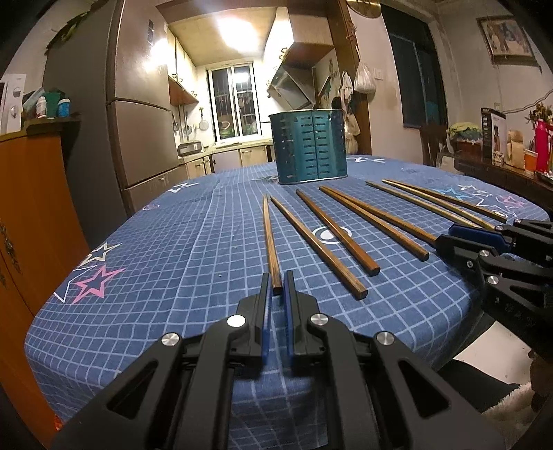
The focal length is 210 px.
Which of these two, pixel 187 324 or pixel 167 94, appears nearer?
pixel 187 324

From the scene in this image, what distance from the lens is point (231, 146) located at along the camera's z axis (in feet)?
9.591

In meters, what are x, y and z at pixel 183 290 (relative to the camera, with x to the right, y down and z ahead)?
(-0.070, 0.046, 0.142)

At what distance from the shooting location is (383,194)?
0.939 feet

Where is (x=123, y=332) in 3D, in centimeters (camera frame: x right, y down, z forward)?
(-10.2, 6.8, 10.0)

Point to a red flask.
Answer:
(543,145)

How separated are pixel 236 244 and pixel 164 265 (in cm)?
7.3

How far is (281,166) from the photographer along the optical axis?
407 mm

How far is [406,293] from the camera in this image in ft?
0.353

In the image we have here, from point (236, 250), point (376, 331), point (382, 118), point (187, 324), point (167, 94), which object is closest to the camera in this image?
point (376, 331)

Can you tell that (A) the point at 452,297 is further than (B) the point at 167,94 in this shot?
No

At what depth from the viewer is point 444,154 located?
1350 mm

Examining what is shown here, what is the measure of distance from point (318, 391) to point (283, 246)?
12.9 centimetres

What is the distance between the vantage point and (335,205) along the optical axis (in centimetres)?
26.6

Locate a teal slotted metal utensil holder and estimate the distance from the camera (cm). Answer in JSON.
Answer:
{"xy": [308, 146], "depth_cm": 38.4}

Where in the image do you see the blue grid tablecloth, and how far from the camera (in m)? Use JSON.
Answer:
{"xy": [166, 249], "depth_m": 0.208}

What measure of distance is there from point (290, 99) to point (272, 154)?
2.694ft

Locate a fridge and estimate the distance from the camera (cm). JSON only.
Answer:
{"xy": [145, 114], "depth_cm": 72.1}

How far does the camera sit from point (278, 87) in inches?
94.13

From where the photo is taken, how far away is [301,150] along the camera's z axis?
1.258 feet

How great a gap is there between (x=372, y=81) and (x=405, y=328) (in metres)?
1.676
